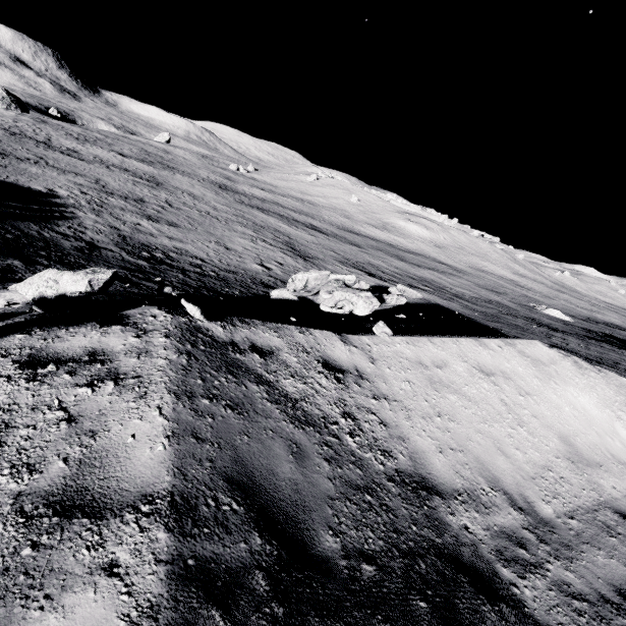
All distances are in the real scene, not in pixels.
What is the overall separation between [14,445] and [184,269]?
1964cm

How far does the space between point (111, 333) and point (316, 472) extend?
11.1 feet

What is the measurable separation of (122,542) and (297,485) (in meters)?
1.68

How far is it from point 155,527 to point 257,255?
2966 cm

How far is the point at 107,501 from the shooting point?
2626 millimetres

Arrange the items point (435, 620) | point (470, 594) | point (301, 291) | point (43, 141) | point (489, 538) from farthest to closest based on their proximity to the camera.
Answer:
point (43, 141)
point (301, 291)
point (489, 538)
point (470, 594)
point (435, 620)

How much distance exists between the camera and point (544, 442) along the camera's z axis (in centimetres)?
642

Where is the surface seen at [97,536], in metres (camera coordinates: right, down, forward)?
(-1.59, 1.65, 2.40)

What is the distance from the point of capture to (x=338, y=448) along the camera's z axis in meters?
4.41

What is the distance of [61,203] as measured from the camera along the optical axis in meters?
26.6

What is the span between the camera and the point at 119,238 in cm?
2337

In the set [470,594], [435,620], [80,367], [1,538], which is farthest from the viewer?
[80,367]

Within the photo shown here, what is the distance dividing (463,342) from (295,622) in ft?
23.6

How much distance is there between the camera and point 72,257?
17266 mm

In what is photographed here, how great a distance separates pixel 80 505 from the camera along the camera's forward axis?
8.52 ft

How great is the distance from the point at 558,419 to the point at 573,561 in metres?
3.62

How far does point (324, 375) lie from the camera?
5.55 m

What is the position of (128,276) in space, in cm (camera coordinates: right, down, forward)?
(-930, -184, 1661)

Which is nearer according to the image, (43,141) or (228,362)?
(228,362)

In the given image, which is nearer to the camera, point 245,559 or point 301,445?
point 245,559

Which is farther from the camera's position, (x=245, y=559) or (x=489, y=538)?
(x=489, y=538)

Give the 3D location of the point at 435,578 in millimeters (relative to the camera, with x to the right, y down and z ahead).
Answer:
(1266, 2753, 3324)

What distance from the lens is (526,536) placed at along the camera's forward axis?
4487mm
